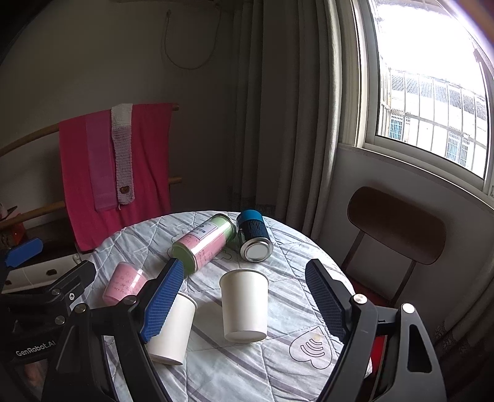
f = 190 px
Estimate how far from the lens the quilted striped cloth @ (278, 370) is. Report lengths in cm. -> 16.9 centimetres from the camera.
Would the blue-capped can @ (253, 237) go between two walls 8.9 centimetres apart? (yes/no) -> yes
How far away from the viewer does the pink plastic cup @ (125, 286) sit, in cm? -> About 22.1 centimetres.
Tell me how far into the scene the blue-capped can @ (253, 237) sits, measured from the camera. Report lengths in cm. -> The blue-capped can @ (253, 237) sits about 35.0 centimetres away.
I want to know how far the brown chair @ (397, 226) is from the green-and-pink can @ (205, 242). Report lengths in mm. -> 664 millimetres
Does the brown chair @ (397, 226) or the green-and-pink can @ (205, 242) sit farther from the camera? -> Looks like the brown chair.
